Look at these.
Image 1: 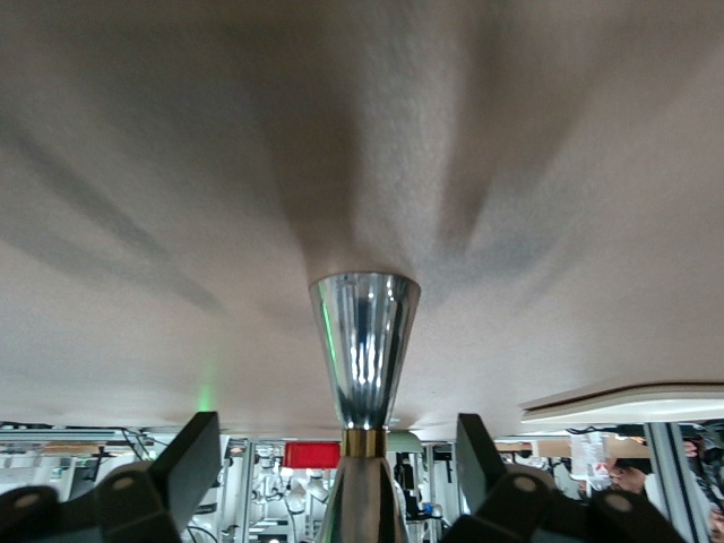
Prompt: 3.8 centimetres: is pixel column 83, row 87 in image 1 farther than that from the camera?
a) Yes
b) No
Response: a

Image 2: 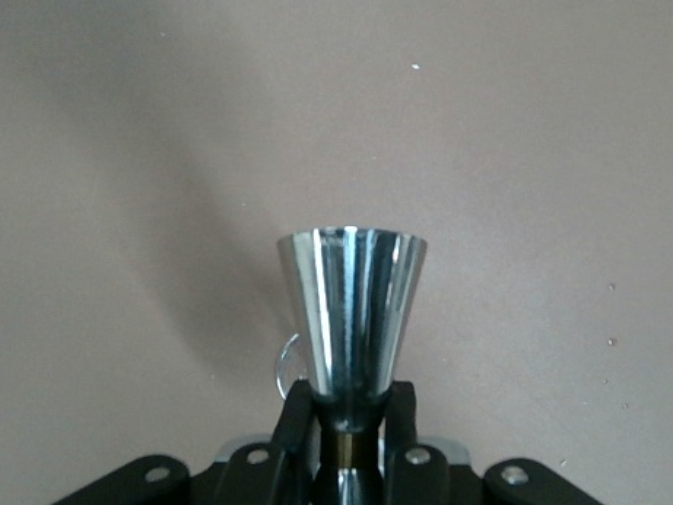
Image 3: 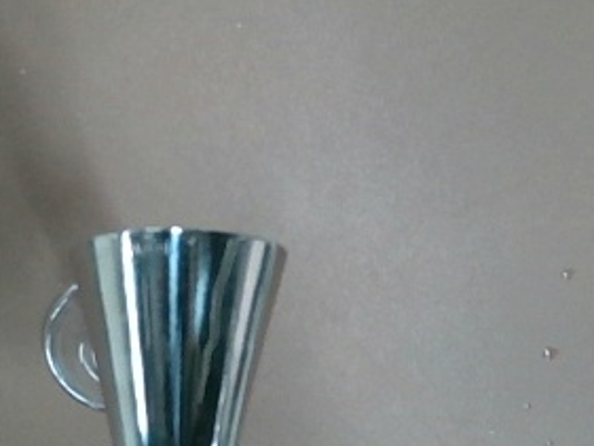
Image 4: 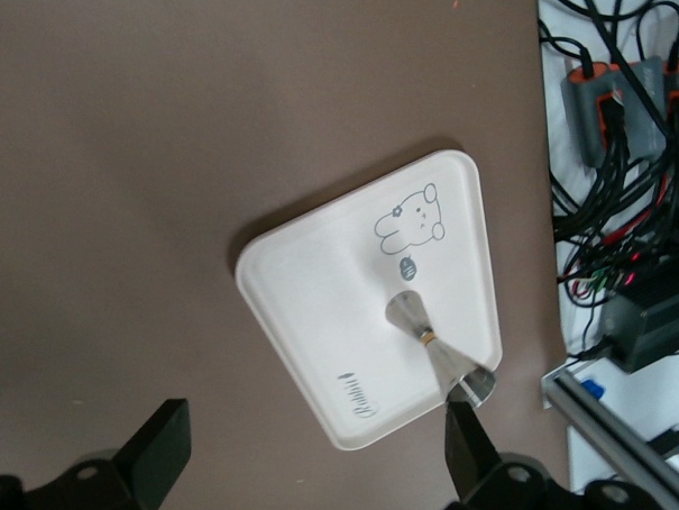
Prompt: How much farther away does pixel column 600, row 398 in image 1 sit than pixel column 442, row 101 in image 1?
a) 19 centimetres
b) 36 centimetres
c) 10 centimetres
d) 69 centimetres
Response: b

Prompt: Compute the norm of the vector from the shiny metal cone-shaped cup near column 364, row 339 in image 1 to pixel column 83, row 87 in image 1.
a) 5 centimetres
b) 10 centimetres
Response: b

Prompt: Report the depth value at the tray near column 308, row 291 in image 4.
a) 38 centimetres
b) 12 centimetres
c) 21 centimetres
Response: a

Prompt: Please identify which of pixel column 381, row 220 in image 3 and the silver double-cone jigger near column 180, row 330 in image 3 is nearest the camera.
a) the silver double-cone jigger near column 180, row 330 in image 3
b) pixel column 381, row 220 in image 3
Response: a

